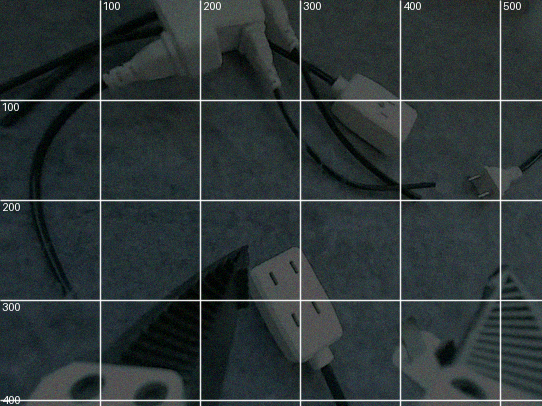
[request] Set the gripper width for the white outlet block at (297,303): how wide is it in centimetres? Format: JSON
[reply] {"answer_cm": 3.2}
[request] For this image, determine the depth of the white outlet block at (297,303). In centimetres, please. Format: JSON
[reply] {"answer_cm": 18.3}
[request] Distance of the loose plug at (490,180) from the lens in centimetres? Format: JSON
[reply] {"answer_cm": 25.4}
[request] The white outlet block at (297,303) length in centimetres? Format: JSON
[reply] {"answer_cm": 5.6}
